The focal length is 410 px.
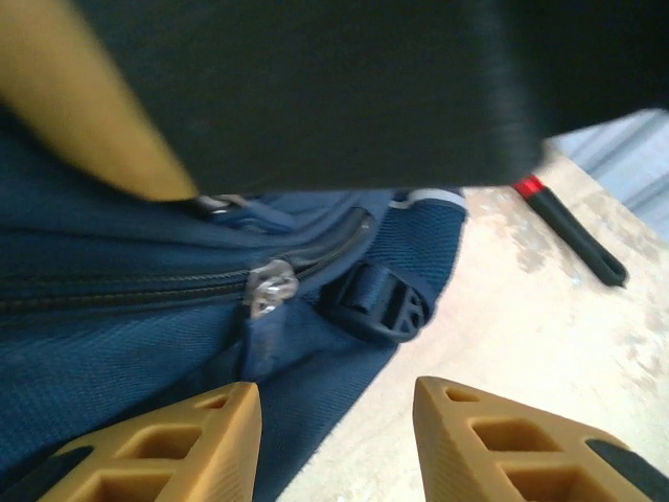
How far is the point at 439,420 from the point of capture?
0.073 metres

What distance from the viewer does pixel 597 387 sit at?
1.071 ft

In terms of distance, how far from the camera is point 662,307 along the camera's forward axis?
407 mm

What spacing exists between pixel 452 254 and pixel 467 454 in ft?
0.466

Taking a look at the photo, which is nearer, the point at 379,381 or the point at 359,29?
the point at 359,29

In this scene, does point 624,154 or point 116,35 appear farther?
point 624,154

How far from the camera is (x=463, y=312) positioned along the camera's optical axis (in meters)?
0.323

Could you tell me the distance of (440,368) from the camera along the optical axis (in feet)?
0.951

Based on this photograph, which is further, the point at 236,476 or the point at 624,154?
the point at 624,154

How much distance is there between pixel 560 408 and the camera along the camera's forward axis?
0.999 feet

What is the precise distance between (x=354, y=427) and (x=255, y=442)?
17.7cm

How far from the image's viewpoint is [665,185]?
513 millimetres

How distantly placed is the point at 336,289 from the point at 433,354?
162 mm

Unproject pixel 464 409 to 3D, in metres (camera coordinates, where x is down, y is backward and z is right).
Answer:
(0.029, -0.073, 0.024)

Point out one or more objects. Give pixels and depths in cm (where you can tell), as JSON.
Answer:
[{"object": "red band", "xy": [530, 186]}, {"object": "black buckle", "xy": [376, 305], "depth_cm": 16.2}]

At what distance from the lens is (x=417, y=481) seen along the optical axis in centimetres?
24.4

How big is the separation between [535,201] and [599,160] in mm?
215

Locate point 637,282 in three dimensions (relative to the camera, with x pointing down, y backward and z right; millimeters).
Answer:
(36, -417, 318)
